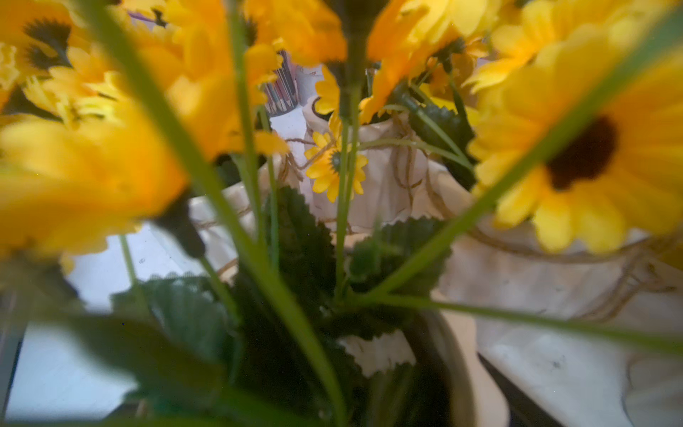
| the point at (506, 397) range from camera | 6.5 cm |
| the point at (512, 265) observed depth | 9.5 cm |
| range to the point at (546, 299) | 9.5 cm |
| the point at (474, 377) depth value | 7.7 cm |
| the point at (80, 380) depth (from camera) | 13.7 cm |
| the point at (583, 192) z distance from camera | 5.1 cm |
| distance from camera to the point at (454, 328) | 8.3 cm |
